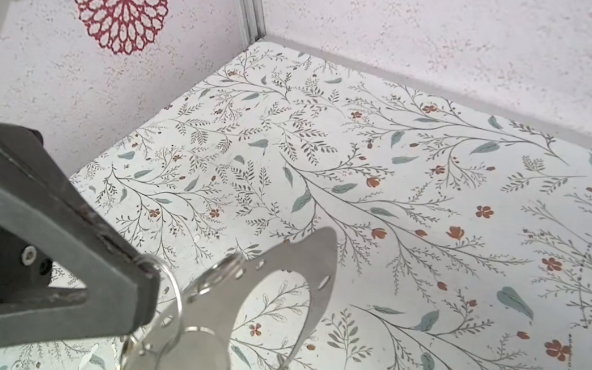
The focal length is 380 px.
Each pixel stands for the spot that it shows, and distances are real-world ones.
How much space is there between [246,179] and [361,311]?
23.0 cm

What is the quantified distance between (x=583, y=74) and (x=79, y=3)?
0.673m

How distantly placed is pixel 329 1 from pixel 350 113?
211 mm

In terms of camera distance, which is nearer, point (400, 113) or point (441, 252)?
point (441, 252)

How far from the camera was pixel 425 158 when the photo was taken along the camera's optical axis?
523 millimetres

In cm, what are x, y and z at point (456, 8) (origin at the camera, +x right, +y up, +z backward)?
(19.6, 20.8, -57.1)

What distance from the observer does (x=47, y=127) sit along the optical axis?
591mm

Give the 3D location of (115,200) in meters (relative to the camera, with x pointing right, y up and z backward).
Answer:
(-0.272, -0.021, -0.531)

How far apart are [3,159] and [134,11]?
641 mm

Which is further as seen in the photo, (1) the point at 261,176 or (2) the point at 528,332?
(1) the point at 261,176

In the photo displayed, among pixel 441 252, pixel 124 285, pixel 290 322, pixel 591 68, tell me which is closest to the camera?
pixel 124 285

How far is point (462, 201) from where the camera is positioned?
1.550 feet

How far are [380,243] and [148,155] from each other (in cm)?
37.8

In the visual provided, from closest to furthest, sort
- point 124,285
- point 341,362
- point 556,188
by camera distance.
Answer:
point 124,285 < point 341,362 < point 556,188

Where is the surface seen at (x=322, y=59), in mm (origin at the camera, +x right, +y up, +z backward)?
(38, 200, -706)

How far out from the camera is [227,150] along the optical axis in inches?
22.70

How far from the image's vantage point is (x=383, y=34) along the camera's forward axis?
0.660 m

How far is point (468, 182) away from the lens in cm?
49.0

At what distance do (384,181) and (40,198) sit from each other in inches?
17.61

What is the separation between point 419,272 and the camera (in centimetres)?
41.6

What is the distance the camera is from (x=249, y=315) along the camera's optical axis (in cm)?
39.2

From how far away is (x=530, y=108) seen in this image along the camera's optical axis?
575mm

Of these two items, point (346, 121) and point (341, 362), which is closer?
point (341, 362)
